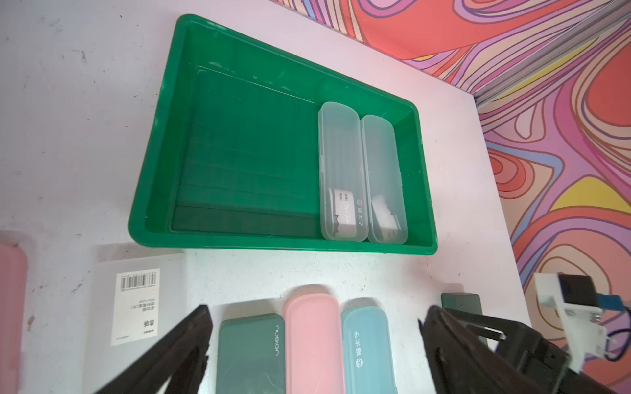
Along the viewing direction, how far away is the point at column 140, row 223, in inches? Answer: 7.3 in
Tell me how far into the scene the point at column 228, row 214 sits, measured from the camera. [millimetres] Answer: 270 mm
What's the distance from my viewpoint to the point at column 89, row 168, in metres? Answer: 0.228 m
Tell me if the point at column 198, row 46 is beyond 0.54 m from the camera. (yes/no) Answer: no
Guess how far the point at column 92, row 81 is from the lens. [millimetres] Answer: 249 mm
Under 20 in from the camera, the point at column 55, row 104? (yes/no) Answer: yes
